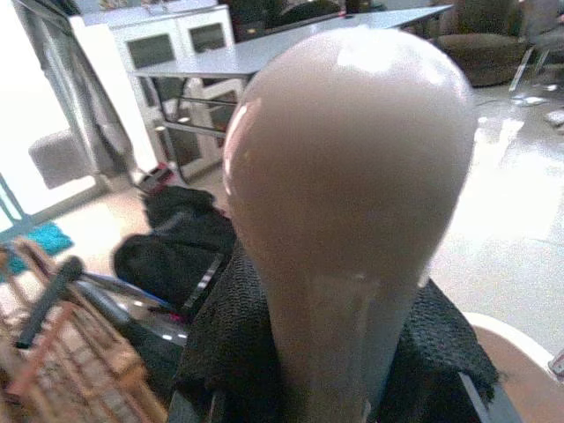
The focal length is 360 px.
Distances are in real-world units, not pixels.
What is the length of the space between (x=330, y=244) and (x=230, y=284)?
2.2 cm

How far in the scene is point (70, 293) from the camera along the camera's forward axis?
2.138 feet

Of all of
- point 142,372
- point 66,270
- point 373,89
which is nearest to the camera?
point 373,89

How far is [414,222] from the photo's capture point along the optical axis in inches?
2.38

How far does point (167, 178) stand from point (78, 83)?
2.694 ft

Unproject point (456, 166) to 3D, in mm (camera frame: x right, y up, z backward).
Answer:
(29, 8, -61)

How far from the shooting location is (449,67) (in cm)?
6.3

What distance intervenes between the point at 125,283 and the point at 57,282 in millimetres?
146

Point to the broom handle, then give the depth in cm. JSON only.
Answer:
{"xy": [353, 176], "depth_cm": 5.6}

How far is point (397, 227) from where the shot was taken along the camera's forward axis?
6.0cm

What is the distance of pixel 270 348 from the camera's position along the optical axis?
0.203 ft

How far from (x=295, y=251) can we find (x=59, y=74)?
197.3cm

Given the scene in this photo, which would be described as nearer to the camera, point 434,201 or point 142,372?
point 434,201

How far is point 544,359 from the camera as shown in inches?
12.94

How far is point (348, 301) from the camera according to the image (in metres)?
0.066

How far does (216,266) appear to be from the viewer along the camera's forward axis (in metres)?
0.845

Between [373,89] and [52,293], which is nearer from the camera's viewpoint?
[373,89]

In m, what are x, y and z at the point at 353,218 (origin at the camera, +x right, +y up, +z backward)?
(0.011, -0.001, -0.059)
